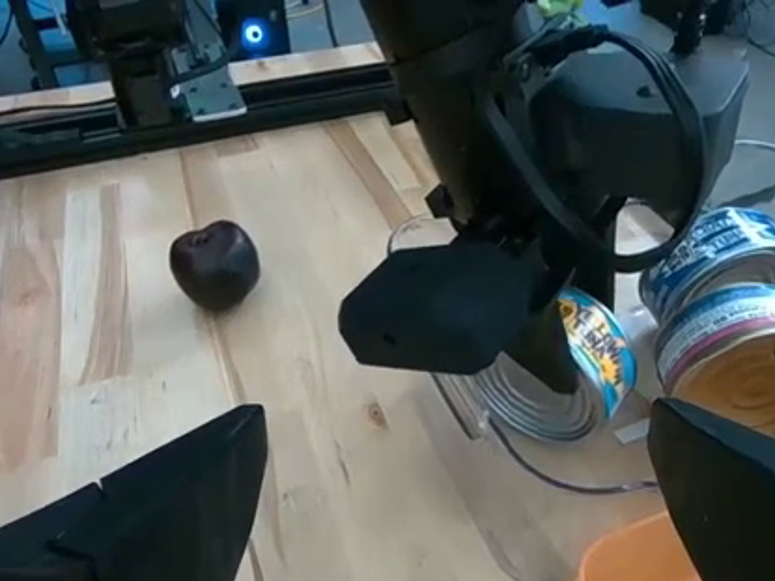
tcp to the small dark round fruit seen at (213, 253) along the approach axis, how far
approximately 27.9cm
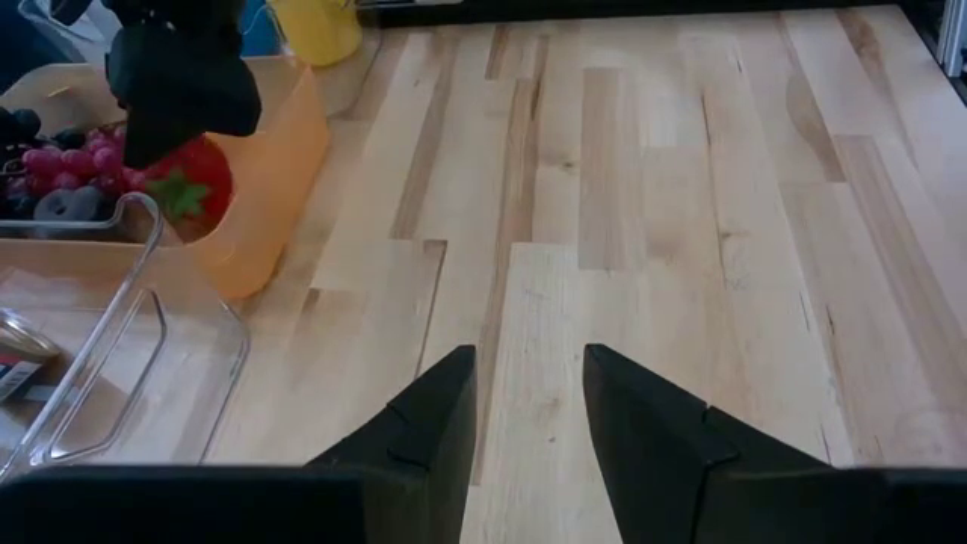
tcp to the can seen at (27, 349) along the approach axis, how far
approximately 14.9cm
